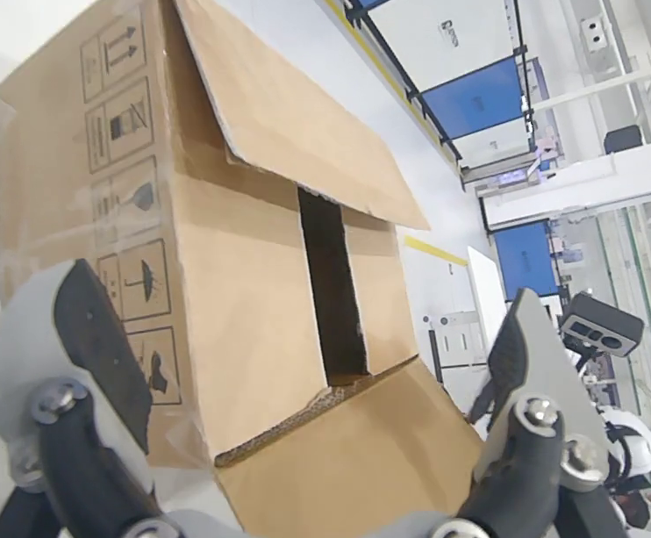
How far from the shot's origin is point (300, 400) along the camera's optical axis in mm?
230

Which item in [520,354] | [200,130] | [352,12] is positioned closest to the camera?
[520,354]

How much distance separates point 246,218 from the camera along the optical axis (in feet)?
0.720

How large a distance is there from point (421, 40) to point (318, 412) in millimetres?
3692

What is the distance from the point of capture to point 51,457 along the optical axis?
0.224ft

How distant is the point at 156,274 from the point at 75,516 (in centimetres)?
12.7

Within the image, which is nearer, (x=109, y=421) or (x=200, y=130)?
(x=109, y=421)

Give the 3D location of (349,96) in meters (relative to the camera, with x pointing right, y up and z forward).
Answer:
(0.159, 1.127, 2.753)

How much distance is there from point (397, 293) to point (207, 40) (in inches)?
10.95

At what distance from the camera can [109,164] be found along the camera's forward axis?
0.200 m

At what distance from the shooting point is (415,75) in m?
3.726

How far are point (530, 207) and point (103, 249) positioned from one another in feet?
20.079

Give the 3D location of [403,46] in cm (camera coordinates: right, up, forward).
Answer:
(62.1, 178.4, 337.6)

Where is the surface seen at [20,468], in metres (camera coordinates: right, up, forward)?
(-0.059, -0.038, 0.075)

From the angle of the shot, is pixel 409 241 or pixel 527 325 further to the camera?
pixel 409 241

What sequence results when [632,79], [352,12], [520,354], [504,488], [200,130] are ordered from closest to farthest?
[504,488] → [520,354] → [200,130] → [352,12] → [632,79]

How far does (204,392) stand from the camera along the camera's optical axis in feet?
0.562

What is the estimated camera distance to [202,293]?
182 millimetres

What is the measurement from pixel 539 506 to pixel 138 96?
21.2cm

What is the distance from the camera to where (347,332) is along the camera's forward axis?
334 millimetres

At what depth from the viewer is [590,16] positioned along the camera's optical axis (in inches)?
201.88

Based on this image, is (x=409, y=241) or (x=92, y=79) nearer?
(x=92, y=79)

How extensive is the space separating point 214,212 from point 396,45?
365.8 centimetres
